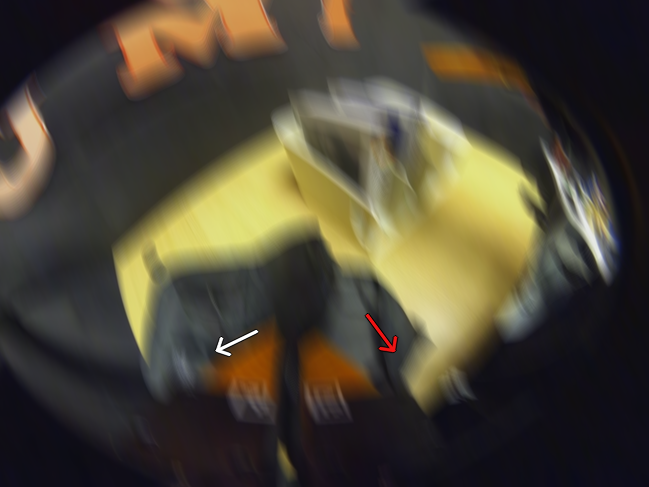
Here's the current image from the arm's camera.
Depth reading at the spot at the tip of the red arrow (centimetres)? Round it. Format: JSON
{"result_cm": 25}
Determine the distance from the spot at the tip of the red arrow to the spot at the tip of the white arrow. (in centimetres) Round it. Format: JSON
{"result_cm": 25}
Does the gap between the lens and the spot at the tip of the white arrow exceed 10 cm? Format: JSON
{"result": true}
